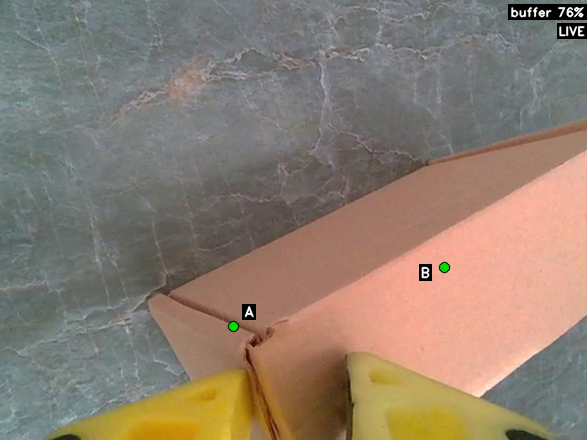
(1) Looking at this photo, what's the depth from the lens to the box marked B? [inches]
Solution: 4.4 inches
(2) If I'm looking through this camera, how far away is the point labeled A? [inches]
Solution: 4.1 inches
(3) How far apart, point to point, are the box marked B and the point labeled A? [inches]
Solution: 2.0 inches
